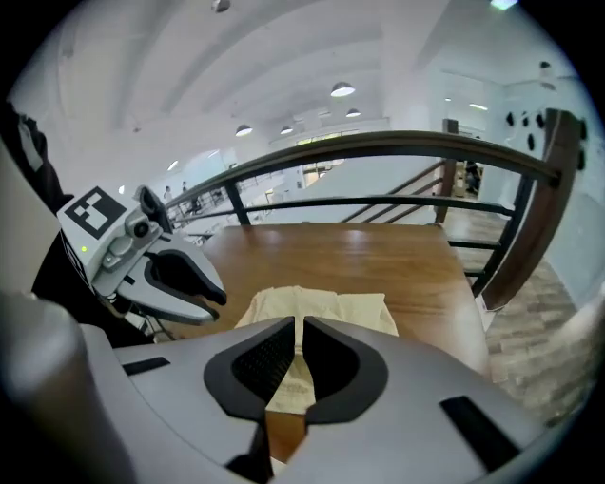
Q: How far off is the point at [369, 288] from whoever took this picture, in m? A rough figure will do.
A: approx. 0.26 metres
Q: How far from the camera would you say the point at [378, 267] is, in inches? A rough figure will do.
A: approx. 12 inches
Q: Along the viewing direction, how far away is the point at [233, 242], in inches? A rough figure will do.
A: approx. 22 inches
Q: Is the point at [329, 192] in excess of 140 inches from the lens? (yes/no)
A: no
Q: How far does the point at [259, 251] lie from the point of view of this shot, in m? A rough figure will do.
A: approx. 0.45 metres
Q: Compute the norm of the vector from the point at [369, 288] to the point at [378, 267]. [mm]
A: approx. 62 millimetres
